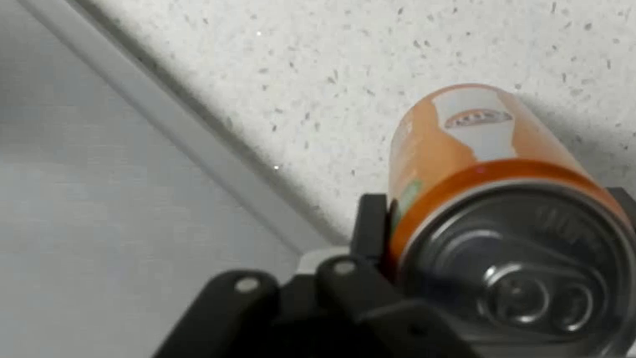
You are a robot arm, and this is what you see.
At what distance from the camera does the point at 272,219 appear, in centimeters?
That's 23.5cm.
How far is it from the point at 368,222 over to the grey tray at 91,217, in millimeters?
Somewhere around 151mm.
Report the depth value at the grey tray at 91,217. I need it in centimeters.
I'd say 26.1cm.
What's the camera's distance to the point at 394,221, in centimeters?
Somewhere near 14.5cm.
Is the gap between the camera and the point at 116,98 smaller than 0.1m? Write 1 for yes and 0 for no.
0
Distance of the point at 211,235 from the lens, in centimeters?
The point at 211,235 sits about 25.7cm away.
